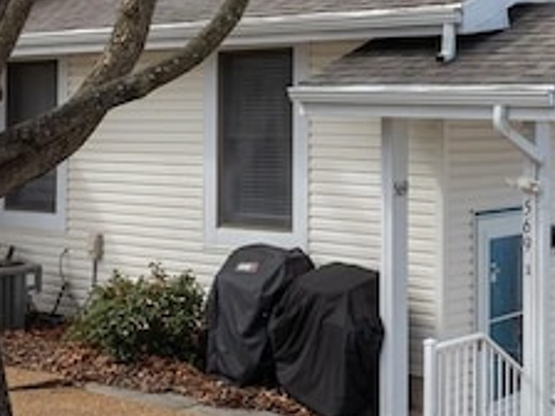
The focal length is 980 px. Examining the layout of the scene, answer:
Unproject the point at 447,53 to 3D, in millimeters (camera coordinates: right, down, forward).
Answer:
(1136, -1036, 6406)

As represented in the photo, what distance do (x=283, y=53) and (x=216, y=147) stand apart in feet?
3.47

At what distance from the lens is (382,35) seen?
698 centimetres

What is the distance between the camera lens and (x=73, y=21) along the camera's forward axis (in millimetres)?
9892

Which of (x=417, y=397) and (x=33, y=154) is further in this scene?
(x=417, y=397)

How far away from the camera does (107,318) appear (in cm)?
848

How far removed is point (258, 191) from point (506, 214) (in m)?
2.10

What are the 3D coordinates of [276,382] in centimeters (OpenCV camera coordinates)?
(1, 133, 769)

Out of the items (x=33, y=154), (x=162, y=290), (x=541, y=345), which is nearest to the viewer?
(x=33, y=154)

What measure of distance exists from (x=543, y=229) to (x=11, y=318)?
18.6 ft

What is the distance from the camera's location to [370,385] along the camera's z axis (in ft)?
23.3

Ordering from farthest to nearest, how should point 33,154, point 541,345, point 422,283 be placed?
1. point 422,283
2. point 541,345
3. point 33,154

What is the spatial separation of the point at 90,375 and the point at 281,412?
1.80m

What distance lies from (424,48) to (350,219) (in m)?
1.56

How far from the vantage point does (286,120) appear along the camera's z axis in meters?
8.09

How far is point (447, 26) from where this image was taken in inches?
253

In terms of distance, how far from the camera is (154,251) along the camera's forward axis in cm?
920

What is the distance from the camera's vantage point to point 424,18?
6580 millimetres

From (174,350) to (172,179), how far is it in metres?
1.52

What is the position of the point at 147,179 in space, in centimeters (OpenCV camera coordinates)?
(-117, -27, 918)

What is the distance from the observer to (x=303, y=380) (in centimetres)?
733

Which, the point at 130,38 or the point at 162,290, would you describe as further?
the point at 162,290

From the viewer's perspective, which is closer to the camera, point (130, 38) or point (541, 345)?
point (130, 38)
